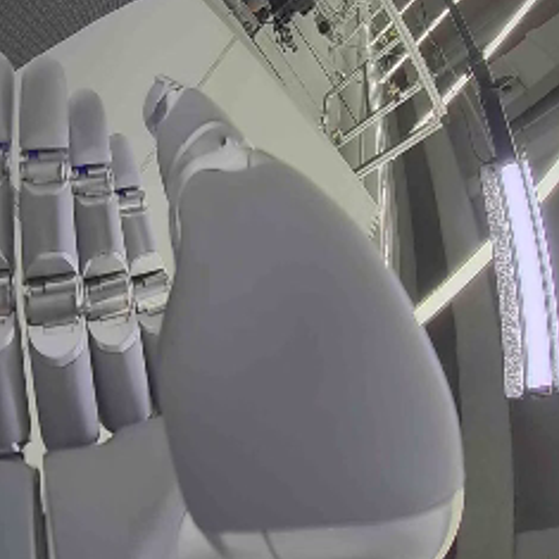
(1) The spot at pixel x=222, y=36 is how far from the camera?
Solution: The spot at pixel x=222, y=36 sits about 43.5 inches away.
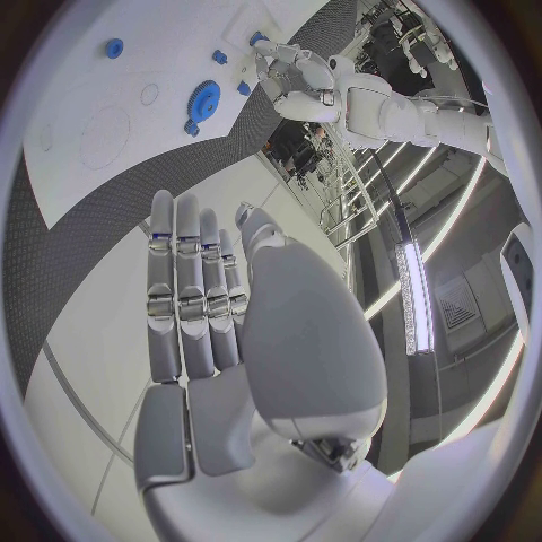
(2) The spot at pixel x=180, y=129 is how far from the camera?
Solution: The spot at pixel x=180, y=129 sits about 6.5 inches away.
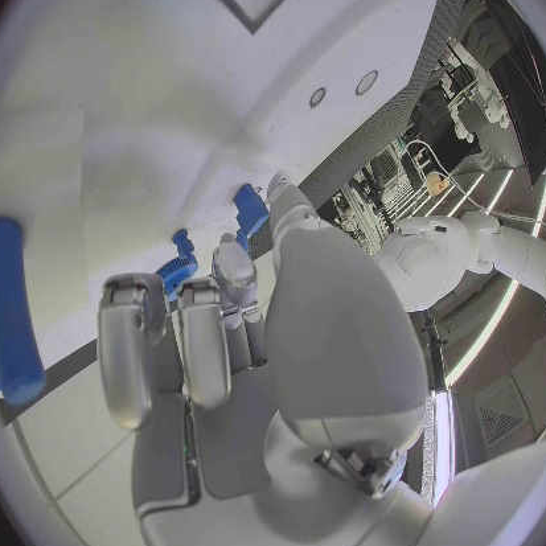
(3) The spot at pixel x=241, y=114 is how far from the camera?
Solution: The spot at pixel x=241, y=114 sits about 2.8 inches away.
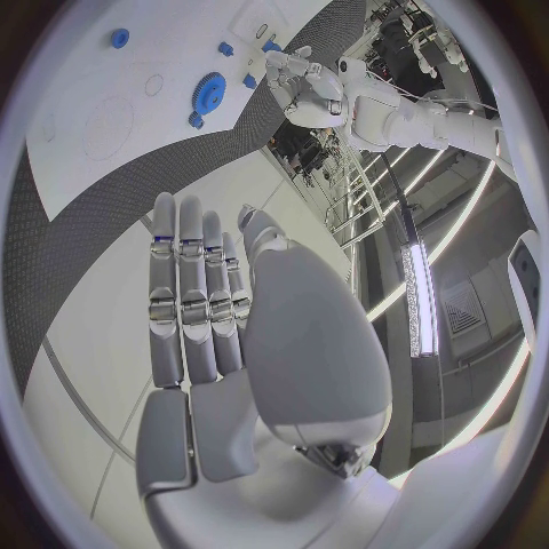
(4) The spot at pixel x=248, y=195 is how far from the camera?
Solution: The spot at pixel x=248, y=195 sits about 43.7 inches away.
